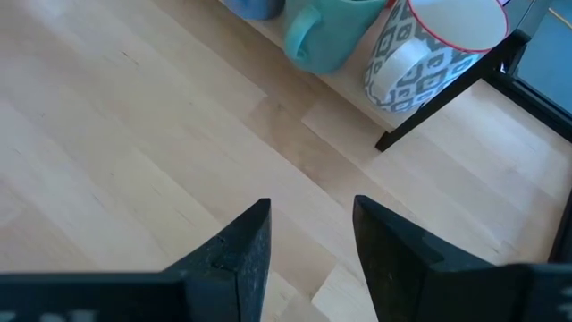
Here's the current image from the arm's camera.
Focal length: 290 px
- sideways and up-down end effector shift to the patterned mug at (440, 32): right 99 mm, up 70 mm
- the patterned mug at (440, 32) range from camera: 203 mm
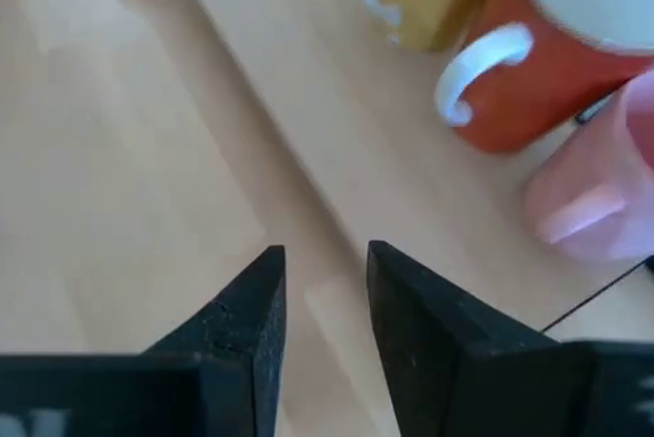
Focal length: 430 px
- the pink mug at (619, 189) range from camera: 205 mm
